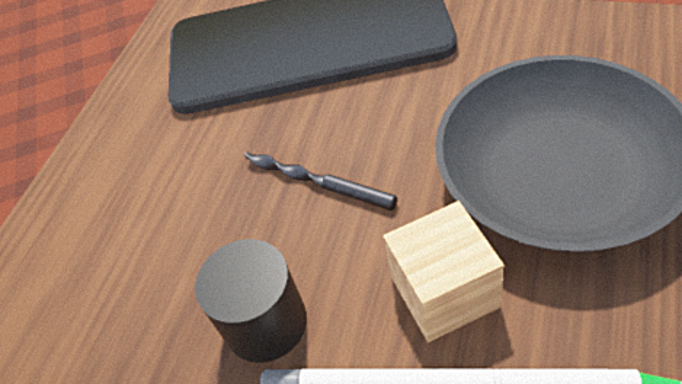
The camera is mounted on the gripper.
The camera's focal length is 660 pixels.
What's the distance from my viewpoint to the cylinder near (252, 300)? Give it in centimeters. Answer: Around 22.8 centimeters
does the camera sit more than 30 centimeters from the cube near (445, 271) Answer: Nope
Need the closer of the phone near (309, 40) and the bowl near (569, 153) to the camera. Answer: The bowl
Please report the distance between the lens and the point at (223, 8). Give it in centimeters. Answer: Around 39.0 centimeters
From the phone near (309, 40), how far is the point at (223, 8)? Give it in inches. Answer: Around 2.9 inches
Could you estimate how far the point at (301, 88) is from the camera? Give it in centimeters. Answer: Around 33.4 centimeters
